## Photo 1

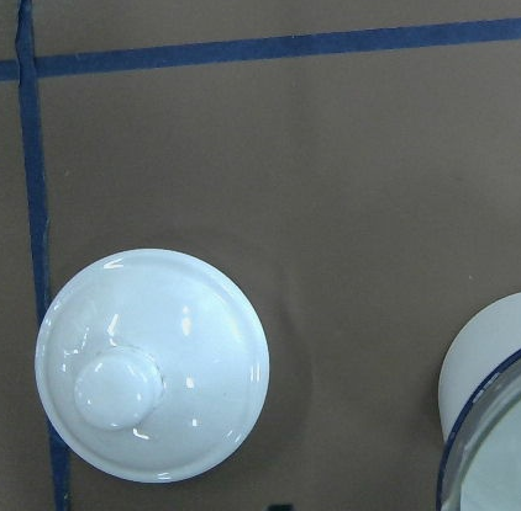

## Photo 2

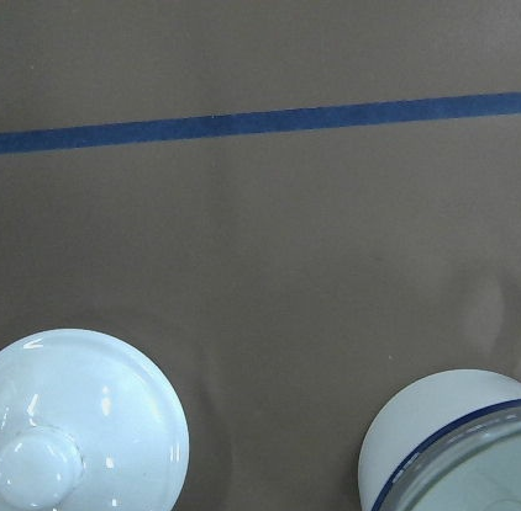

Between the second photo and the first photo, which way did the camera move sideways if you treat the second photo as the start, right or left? left
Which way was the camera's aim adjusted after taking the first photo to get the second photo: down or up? up
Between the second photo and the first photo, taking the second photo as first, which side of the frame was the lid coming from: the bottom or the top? the bottom
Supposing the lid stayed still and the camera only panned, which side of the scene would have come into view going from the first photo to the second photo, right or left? right
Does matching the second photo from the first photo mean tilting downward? no
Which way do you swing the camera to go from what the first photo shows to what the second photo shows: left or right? right
